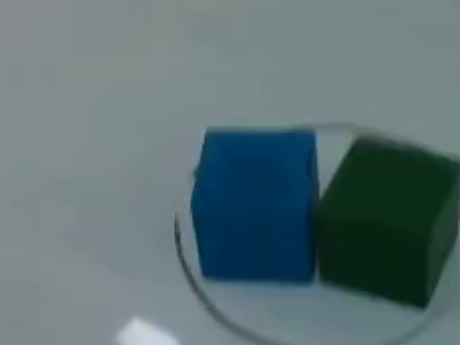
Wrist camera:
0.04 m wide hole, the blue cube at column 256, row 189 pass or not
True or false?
False
